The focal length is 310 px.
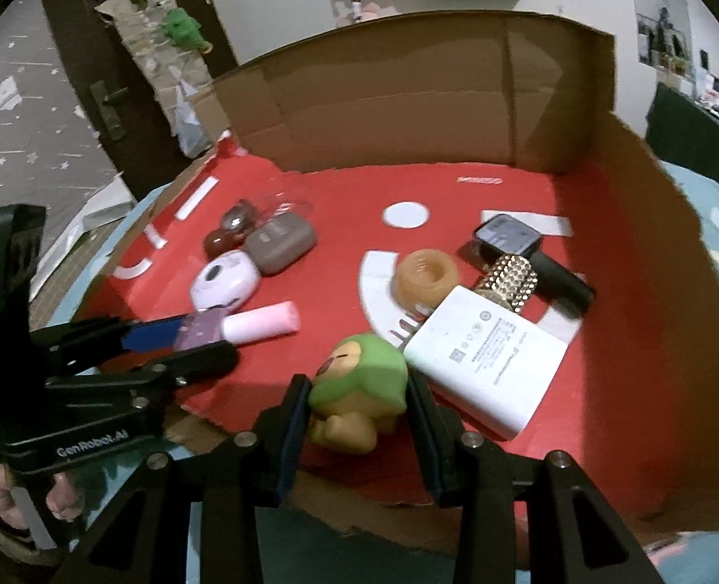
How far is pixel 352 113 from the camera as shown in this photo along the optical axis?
238mm

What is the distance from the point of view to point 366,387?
0.10 meters

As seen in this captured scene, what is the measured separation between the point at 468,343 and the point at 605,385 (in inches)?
2.99

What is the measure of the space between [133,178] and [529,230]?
3.809 ft

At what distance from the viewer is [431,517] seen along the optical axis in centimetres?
7.8

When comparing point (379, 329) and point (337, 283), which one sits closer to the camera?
point (379, 329)

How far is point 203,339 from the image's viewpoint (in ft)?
0.51

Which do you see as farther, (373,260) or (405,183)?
(405,183)

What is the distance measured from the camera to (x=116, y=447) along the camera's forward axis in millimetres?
78

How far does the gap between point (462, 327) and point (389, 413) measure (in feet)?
0.15

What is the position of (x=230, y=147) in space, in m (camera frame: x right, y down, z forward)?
(-0.139, -0.158, 0.283)

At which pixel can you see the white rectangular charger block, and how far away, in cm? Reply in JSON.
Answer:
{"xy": [485, 358], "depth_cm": 10.6}

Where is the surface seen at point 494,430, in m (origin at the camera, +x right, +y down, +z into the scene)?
(0.054, 0.054, 0.103)

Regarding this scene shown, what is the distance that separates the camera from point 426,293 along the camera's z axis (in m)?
0.14

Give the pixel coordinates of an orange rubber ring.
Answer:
[426, 276]

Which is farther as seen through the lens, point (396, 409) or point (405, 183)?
point (405, 183)

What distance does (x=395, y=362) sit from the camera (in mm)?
107

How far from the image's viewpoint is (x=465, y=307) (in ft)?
0.40

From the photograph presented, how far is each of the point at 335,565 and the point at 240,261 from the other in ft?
0.59

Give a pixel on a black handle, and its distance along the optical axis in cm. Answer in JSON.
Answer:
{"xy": [564, 283], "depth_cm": 13.3}
